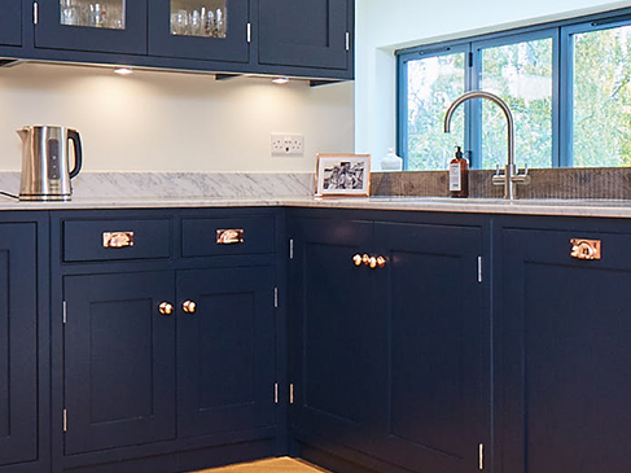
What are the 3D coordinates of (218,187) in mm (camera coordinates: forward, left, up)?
(3978, 377, 195)

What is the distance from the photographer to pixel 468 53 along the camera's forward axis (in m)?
8.14

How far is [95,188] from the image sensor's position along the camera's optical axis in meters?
3.73

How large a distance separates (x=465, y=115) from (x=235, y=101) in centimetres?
452

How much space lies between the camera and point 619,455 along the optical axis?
2212mm

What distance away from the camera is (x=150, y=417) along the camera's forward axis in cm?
330

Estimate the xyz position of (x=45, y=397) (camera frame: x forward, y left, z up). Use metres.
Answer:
(3.15, 0.81, -0.48)

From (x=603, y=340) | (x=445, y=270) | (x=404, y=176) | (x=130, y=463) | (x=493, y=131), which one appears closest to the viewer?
(x=603, y=340)

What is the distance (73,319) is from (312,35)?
1.43m

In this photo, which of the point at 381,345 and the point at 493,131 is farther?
the point at 493,131

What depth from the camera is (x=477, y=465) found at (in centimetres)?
265

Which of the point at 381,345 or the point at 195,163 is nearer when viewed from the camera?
the point at 381,345

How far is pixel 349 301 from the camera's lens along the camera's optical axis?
10.5ft

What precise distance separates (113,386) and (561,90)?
4968mm

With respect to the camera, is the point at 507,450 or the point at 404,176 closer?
the point at 507,450

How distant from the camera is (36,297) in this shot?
10.2 feet

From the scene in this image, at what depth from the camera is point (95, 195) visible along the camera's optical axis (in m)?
3.73

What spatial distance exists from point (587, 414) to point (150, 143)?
215cm

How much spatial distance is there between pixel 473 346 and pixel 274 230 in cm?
108

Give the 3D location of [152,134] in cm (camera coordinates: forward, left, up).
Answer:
(387, 62, 39)

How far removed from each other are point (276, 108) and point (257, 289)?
37.4 inches

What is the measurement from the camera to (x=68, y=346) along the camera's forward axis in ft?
10.4

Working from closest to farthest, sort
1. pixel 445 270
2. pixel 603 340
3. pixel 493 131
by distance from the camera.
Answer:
1. pixel 603 340
2. pixel 445 270
3. pixel 493 131
